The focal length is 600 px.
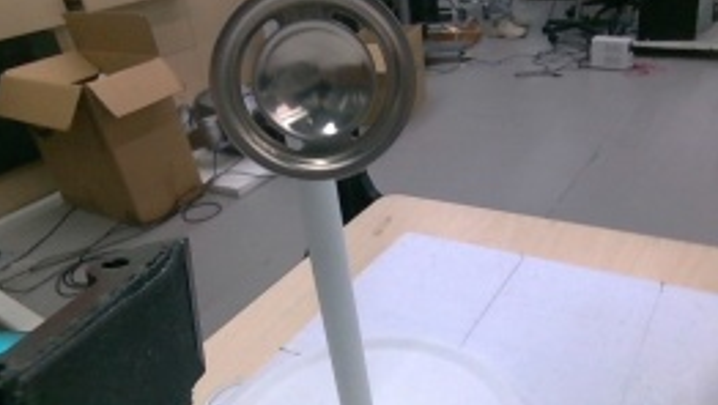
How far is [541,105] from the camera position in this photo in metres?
2.784

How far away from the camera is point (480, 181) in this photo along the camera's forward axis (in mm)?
2139

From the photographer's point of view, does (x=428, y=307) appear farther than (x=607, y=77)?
No

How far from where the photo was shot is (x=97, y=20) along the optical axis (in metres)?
2.343

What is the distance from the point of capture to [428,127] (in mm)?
2716

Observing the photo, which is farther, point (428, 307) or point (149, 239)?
point (149, 239)

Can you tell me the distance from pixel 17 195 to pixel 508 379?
2.556 meters

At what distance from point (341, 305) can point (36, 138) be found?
93.43 inches

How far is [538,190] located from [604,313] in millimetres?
1626

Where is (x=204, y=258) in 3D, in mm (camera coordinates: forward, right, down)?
(1935, -483, 181)

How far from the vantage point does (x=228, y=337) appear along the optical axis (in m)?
0.528

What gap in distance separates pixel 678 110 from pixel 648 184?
0.759 metres

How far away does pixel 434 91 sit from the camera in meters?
3.184

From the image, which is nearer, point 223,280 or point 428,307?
point 428,307

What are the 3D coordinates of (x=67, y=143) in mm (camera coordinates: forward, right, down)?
(2223, -1022, -204)

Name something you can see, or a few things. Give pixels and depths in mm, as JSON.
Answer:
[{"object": "disc", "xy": [313, 77], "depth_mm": 219}]

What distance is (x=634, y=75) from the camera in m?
2.988

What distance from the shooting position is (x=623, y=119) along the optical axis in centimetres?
247.9
